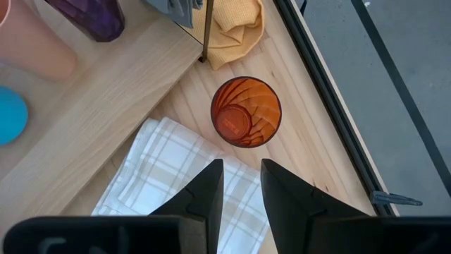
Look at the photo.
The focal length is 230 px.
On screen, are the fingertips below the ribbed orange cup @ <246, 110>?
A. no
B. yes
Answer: B. yes
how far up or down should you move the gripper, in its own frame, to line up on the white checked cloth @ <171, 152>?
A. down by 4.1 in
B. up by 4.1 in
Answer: A. down by 4.1 in
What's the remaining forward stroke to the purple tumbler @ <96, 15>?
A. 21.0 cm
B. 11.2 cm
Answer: A. 21.0 cm
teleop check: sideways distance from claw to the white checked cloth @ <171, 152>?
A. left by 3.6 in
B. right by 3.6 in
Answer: A. left by 3.6 in
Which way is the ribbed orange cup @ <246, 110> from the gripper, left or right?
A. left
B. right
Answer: B. right
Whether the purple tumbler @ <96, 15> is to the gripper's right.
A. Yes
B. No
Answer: B. No
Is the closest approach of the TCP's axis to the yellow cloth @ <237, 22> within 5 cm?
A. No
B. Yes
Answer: A. No
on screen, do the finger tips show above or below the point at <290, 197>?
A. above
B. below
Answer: A. above
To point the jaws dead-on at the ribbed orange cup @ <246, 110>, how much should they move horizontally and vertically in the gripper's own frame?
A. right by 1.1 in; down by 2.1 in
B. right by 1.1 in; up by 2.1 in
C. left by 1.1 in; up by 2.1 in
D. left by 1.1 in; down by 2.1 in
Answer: A. right by 1.1 in; down by 2.1 in
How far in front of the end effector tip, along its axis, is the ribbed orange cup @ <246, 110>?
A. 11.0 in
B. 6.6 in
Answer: A. 11.0 in
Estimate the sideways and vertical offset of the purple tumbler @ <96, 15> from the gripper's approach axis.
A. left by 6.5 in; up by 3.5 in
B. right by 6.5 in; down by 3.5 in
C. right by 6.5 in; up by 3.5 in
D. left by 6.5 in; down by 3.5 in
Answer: A. left by 6.5 in; up by 3.5 in
